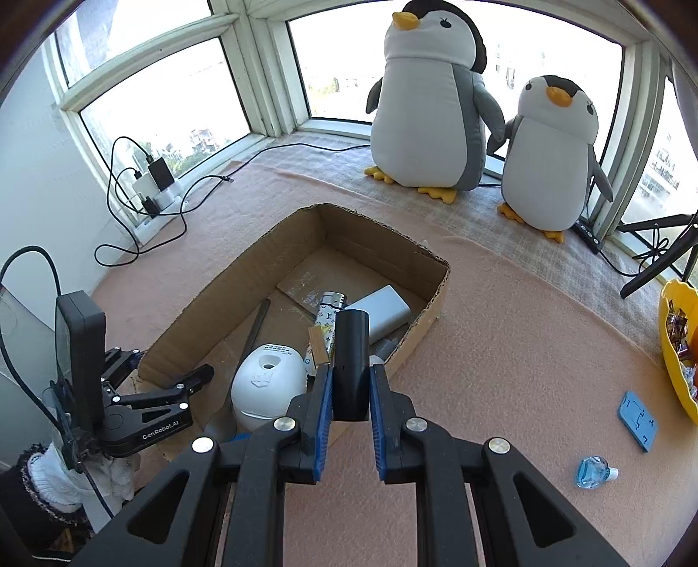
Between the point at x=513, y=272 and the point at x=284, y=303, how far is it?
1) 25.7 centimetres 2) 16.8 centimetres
1

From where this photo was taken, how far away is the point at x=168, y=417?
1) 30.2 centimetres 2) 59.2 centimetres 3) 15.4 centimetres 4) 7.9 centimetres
3

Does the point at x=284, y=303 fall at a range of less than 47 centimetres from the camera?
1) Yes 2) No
1

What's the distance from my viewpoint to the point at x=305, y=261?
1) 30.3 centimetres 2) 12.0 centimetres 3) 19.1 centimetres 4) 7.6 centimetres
1

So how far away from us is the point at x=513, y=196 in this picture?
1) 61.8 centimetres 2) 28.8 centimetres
2

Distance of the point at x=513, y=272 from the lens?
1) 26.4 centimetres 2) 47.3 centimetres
1

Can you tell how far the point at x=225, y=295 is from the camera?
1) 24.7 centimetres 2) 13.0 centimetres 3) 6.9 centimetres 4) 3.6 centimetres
1

